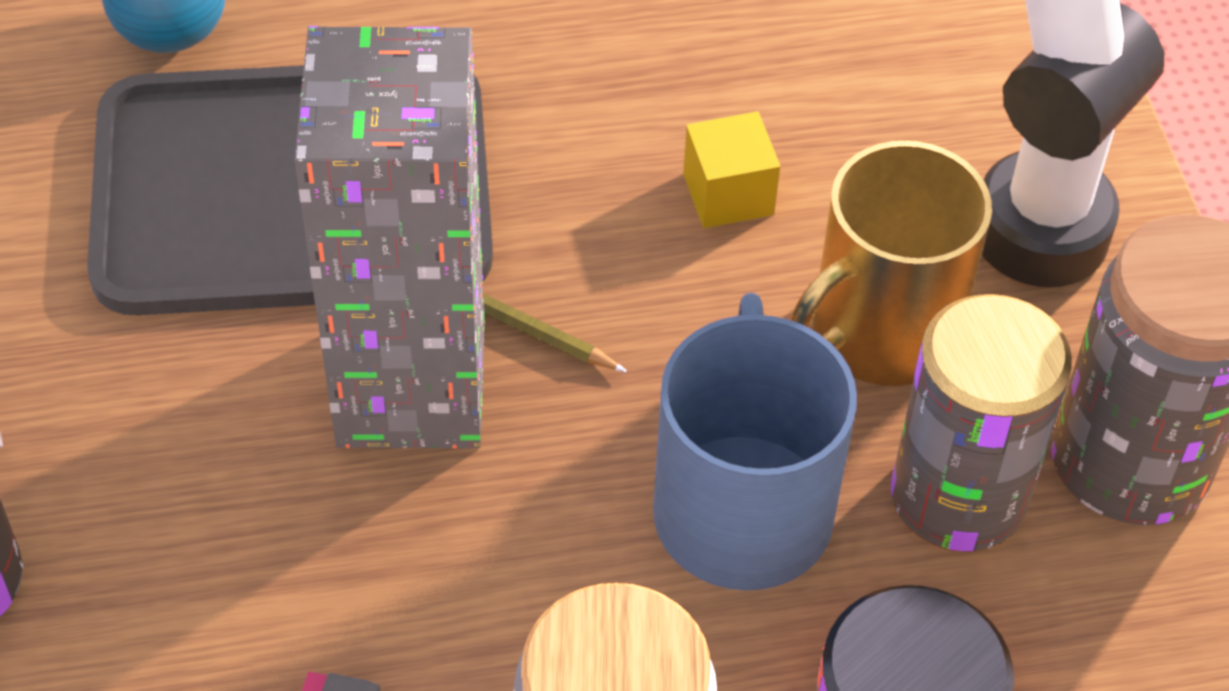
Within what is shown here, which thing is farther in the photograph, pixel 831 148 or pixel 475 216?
pixel 831 148

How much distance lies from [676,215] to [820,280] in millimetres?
151

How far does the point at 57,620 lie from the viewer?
1023mm

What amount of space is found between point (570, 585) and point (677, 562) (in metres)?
0.052

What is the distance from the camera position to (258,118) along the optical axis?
3.952 ft

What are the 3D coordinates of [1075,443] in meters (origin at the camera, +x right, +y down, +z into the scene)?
(0.217, 0.046, 1.046)

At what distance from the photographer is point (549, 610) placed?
874 millimetres

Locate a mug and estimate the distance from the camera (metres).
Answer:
(752, 420), 1.074 metres

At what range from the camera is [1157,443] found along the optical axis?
1.005 m

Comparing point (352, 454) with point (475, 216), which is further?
point (352, 454)

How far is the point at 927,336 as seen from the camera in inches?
38.63

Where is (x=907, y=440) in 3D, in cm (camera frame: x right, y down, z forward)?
(13.5, 4.4, 102.1)

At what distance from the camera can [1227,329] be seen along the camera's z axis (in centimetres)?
95.2

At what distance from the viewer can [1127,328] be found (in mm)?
971

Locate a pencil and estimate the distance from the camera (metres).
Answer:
(547, 333), 1.114 metres

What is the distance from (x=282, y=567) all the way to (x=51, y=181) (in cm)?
27.5

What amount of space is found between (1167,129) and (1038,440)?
150.0cm

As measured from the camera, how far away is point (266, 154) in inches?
46.83
